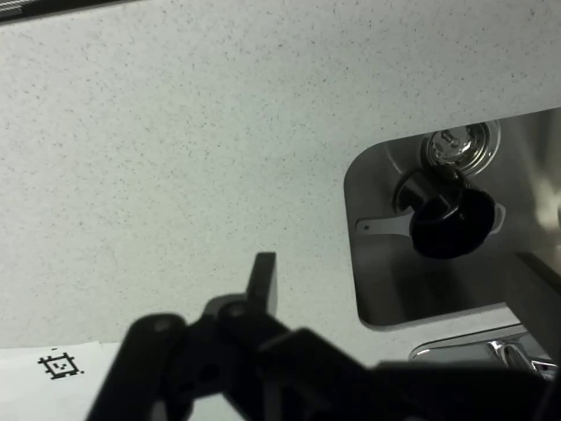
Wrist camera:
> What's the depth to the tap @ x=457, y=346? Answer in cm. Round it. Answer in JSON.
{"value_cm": 56}
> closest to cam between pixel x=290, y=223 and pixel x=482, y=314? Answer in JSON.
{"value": "pixel x=290, y=223"}
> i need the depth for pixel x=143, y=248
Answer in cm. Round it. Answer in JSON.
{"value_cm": 44}
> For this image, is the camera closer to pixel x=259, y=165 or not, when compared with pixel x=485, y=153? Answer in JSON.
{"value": true}
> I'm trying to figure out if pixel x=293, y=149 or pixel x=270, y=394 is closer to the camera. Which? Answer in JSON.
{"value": "pixel x=270, y=394"}
